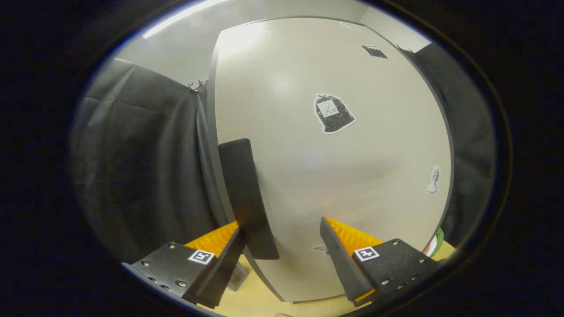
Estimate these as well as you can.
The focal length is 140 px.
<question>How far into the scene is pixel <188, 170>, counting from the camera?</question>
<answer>693 mm</answer>
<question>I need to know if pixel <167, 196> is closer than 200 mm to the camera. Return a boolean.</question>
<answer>False</answer>
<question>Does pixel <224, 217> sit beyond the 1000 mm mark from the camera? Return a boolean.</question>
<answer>False</answer>
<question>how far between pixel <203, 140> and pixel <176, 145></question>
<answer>186 mm</answer>
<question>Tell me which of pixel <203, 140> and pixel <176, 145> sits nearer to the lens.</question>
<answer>Pixel <176, 145></answer>
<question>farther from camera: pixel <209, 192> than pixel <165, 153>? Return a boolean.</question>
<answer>True</answer>
